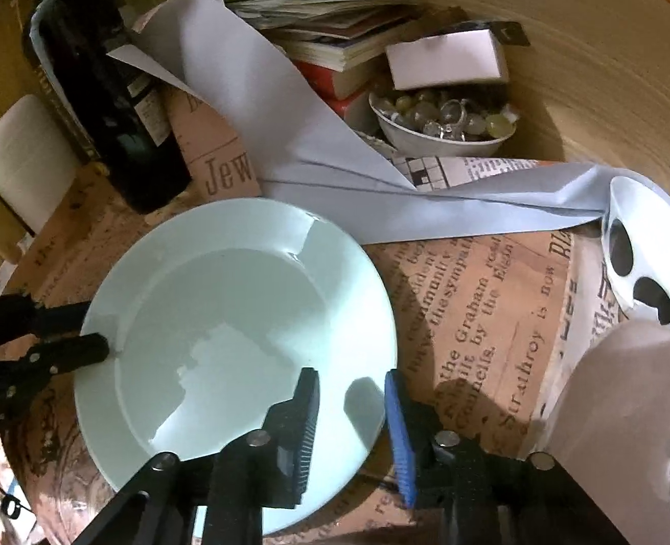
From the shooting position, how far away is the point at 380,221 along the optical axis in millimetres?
176

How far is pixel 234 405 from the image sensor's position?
12.2 cm

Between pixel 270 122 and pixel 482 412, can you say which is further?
pixel 270 122

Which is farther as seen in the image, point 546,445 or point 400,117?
point 400,117

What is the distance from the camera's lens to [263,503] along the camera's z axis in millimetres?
55

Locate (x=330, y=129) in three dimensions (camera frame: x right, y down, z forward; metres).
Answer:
(-0.003, -0.090, 0.184)

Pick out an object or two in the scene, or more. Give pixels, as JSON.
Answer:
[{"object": "white bowl", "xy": [639, 424]}]

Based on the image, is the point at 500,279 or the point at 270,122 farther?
the point at 270,122

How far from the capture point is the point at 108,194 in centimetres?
23.3

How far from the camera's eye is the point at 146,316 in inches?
6.02

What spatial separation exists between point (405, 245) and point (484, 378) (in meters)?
0.08

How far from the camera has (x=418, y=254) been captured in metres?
0.17

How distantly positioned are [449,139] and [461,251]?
0.269 feet

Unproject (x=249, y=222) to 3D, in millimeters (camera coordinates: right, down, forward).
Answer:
(-45, -27, 162)

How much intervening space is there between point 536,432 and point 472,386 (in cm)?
4.0

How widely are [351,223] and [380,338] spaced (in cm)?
7.7

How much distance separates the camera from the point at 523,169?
179 millimetres

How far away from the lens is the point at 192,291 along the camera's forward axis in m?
0.15
